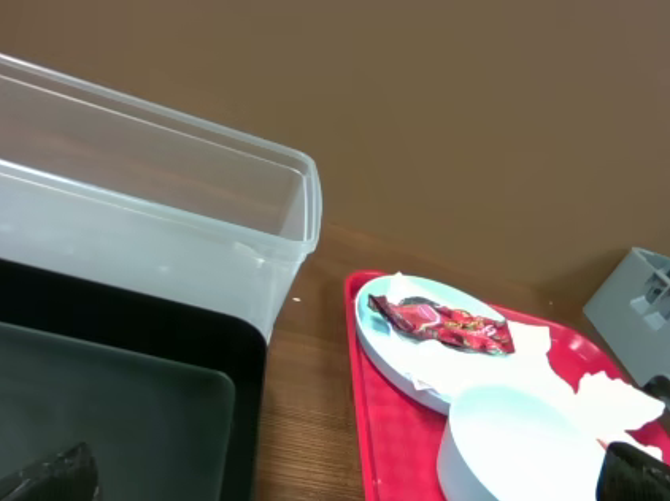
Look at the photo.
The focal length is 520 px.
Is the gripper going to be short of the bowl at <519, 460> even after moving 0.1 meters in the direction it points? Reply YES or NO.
YES

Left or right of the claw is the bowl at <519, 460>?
right

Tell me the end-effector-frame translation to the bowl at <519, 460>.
right 0.109 meters, then down 0.177 meters, then forward 0.181 meters

